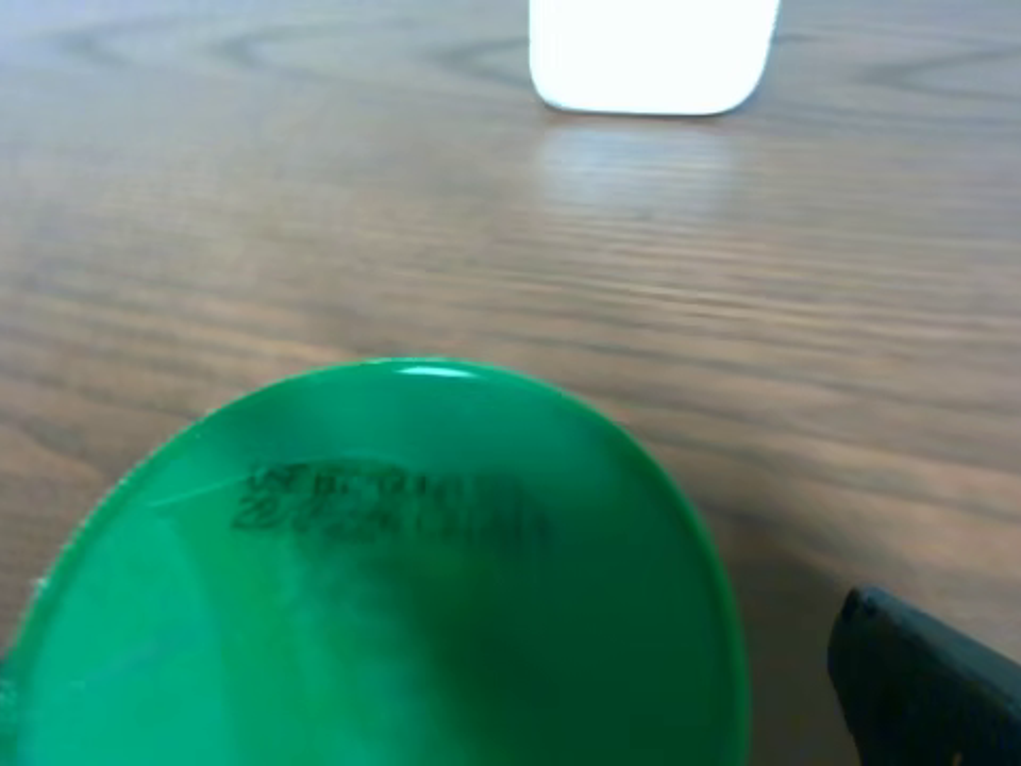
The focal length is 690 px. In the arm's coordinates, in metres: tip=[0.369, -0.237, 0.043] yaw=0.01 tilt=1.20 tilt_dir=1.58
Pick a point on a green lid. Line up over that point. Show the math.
Green lid: pixel (392, 577)
Where the gripper would land: (490, 627)
Error right in the image ≈ -0.010 m
Error up in the image ≈ -0.006 m, after correcting for the viewing angle (in raw pixels, the point is above the landing spot)
Image right, in the arm's axes = (cos(yaw), sin(yaw)) = (cos(0.01), sin(0.01)) = (1.000, 0.010)
Image up, in the arm's axes = (-sin(yaw), cos(yaw)) = (-0.010, 1.000)
Move = error right × image right + error up × image up = -0.010 × (1.000, 0.010) + (-0.006) × (-0.010, 1.000) = (-0.010, -0.006) m
New position = tip + move = (0.369, -0.237) + (-0.010, -0.006) = (0.359, -0.243) m
Length of the move = √((-0.010)² + (-0.006)²) = 0.012 m
Already lined up (within 0.02 m)? 0.012 < 0.02, so yes
